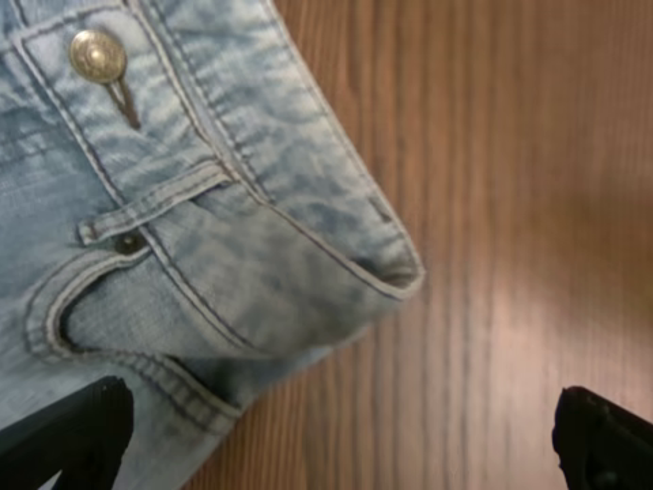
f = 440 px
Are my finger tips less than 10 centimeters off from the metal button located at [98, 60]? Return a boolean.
false

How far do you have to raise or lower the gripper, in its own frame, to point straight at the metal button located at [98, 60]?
6.3 centimeters up

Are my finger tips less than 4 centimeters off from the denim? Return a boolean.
false

